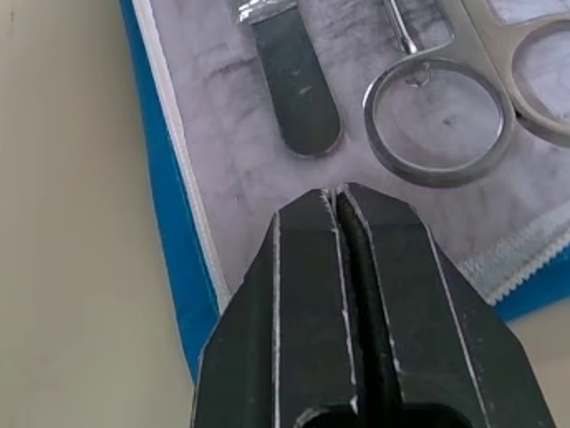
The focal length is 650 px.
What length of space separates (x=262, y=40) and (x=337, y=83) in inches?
0.78

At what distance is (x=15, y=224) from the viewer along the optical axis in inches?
5.19

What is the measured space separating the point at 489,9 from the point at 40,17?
0.114m

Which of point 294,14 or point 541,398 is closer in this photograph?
point 541,398

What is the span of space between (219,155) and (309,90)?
20 millimetres

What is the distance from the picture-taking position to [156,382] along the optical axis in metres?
0.106

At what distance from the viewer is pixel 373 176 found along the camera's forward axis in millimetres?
107

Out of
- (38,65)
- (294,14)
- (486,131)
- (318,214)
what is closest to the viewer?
(318,214)

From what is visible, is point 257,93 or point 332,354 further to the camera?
point 257,93

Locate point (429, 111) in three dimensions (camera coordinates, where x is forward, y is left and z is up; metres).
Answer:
(0.109, -0.025, 0.017)

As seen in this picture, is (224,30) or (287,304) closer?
(287,304)

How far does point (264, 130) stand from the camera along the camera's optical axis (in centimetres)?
11.7

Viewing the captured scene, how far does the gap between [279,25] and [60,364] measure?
0.075m

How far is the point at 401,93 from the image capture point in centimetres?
11.2

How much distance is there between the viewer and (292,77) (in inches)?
4.73

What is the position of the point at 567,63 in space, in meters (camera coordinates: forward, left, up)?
(0.105, -0.046, 0.025)

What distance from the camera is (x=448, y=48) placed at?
0.113 m

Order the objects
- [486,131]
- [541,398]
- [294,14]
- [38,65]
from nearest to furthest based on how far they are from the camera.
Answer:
[541,398]
[486,131]
[294,14]
[38,65]

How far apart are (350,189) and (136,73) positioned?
2.57 inches

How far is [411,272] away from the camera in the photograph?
7.2 centimetres

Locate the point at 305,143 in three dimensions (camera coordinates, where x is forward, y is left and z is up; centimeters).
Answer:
(11.4, -0.4, 1.3)

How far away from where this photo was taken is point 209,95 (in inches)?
4.92

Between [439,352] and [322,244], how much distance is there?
1.9cm
